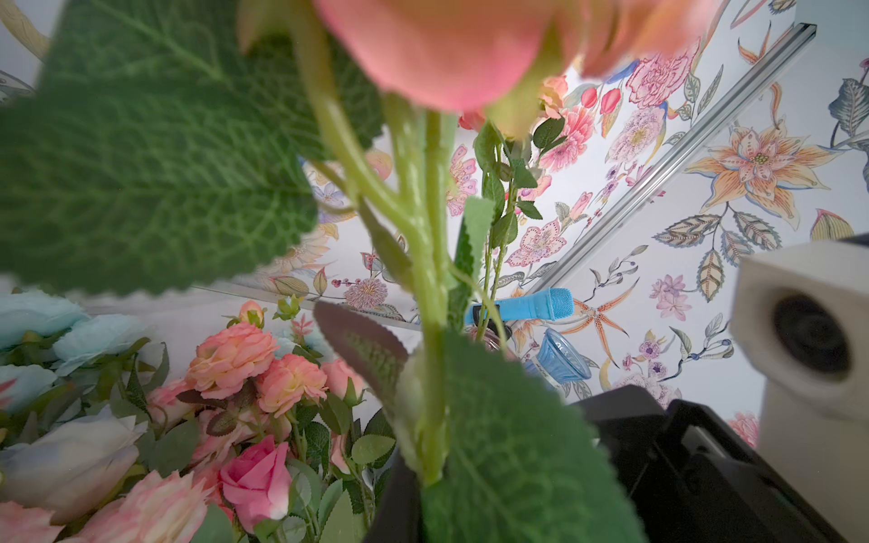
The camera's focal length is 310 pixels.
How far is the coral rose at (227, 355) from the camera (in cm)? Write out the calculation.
Real span ~ 4.7 cm
Edge pixels: (212, 335), (245, 378)
Apparent span = sqrt((245 - 212)**2 + (378 - 335)**2) = 54 px
Depth = focal length * real span / apparent span = 310 * 4.7 / 54 = 27.0 cm
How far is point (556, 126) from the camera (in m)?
0.356
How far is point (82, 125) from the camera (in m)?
0.047
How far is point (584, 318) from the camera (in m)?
0.787
